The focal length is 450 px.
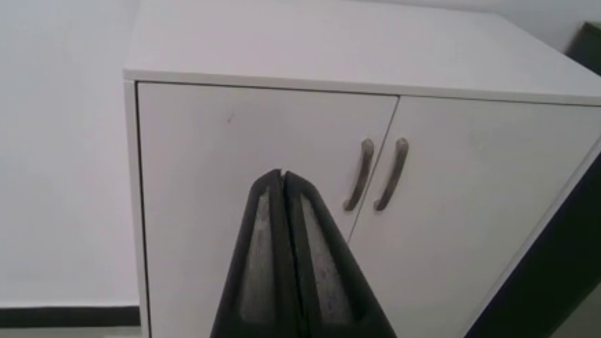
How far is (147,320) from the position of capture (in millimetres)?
519

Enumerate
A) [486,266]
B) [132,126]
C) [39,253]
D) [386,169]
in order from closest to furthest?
[132,126] < [386,169] < [486,266] < [39,253]

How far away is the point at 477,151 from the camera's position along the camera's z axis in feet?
1.573

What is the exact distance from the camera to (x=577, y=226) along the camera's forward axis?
0.719 metres

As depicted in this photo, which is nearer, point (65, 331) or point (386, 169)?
point (386, 169)

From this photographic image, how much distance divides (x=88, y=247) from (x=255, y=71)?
599mm

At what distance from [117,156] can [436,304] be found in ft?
1.729

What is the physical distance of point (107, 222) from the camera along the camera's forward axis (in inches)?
30.56

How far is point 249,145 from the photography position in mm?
407

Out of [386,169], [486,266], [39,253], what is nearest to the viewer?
[386,169]

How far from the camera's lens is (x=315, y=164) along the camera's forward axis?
0.439 m

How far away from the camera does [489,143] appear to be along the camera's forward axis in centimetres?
47.7

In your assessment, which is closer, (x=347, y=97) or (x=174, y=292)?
(x=347, y=97)

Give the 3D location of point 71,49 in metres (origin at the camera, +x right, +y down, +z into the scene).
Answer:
(-0.310, -0.162, 0.593)

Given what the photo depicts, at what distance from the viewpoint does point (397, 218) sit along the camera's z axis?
0.513 meters

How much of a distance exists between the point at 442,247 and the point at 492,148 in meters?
0.141

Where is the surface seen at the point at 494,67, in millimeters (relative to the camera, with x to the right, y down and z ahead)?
(194, -101, 493)

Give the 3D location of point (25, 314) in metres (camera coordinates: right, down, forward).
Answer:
(-0.572, 0.301, 0.859)

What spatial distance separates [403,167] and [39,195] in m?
0.598

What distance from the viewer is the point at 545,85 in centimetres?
47.4

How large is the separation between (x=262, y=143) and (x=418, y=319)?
0.400 meters

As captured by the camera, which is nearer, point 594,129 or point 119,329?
point 594,129

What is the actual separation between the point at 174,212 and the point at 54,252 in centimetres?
51.3
